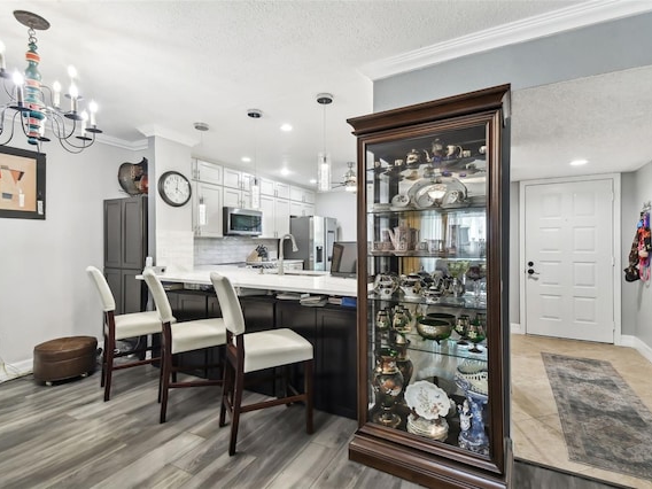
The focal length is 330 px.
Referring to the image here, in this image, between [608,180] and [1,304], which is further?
[1,304]

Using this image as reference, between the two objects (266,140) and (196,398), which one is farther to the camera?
(266,140)

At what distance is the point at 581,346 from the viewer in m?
2.56

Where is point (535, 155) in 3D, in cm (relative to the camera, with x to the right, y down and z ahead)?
(139, -59, 215)

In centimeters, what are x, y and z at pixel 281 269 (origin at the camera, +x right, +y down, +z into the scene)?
(-44, 25, 337)

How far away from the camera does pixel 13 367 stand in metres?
3.19

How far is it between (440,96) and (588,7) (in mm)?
807

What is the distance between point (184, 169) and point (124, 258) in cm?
119

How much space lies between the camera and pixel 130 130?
3.66 metres

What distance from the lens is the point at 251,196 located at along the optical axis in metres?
3.40

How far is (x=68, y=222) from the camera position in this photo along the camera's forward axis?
3589 millimetres

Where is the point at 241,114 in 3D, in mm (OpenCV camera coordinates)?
(-799, -1243, 3187)

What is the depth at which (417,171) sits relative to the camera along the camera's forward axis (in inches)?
79.2

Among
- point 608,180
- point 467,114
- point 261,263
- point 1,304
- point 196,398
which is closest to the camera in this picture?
point 467,114

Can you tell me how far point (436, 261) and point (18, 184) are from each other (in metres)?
3.83

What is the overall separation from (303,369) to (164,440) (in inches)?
38.6

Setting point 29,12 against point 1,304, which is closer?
point 29,12

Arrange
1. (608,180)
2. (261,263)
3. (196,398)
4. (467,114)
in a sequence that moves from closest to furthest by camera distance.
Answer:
(467,114)
(608,180)
(196,398)
(261,263)

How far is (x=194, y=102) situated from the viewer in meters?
2.94

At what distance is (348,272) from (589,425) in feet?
6.72

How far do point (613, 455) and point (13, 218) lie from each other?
196 inches

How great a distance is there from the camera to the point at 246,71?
239cm

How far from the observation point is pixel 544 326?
2.74 m
